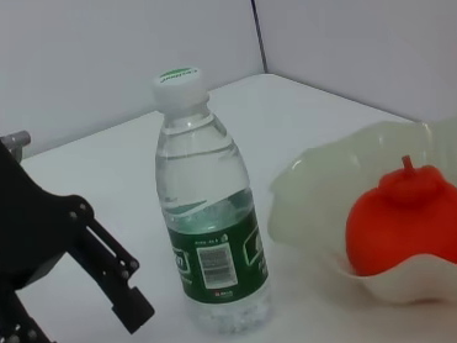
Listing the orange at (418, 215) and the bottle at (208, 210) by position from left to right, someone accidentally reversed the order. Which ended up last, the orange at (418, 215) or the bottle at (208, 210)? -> The bottle
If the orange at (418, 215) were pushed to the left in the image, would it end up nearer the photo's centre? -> Yes
